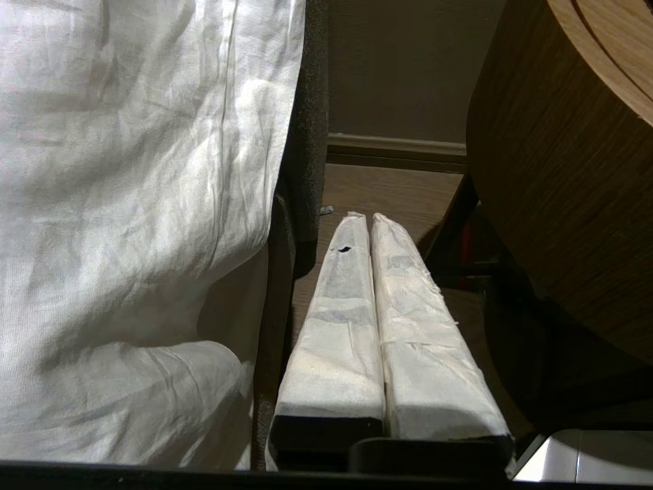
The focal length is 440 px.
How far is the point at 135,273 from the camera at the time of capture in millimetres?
159

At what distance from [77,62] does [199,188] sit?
0.064 metres

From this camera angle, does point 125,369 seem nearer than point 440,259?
Yes

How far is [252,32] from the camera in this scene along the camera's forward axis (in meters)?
0.221

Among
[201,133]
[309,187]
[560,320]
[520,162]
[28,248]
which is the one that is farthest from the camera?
[560,320]

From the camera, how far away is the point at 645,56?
0.711ft

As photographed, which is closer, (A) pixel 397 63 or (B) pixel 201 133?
(B) pixel 201 133

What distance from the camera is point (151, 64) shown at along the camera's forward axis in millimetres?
179

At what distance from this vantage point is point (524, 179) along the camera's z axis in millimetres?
289

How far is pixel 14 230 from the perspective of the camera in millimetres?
131

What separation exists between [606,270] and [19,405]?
0.287 meters

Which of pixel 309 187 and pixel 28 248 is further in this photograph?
pixel 309 187

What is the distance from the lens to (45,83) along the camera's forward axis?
0.139 metres

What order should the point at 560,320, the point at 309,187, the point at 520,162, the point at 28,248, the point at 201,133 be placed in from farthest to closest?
the point at 560,320
the point at 309,187
the point at 520,162
the point at 201,133
the point at 28,248

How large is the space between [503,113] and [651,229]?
120 millimetres

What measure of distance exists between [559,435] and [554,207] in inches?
10.74

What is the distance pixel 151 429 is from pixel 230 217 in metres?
0.095

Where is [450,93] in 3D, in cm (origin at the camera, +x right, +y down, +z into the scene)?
(20.4, -24.8, 72.8)

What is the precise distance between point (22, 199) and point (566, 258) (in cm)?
28.6

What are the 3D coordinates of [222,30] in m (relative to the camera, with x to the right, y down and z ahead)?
(-0.050, -0.103, 0.215)

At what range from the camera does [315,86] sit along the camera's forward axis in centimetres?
45.6

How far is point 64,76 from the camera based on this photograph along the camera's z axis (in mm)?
143

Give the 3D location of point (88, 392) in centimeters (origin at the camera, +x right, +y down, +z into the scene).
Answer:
(-7.8, 4.8, 14.5)
